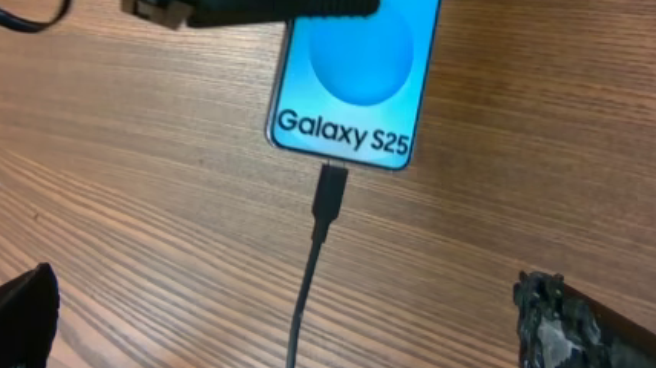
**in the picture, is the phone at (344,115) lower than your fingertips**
no

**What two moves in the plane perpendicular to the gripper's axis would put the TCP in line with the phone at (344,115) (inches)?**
right 0.9 in, down 0.8 in

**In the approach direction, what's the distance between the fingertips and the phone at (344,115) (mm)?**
roughly 128 mm

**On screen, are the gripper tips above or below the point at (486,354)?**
above

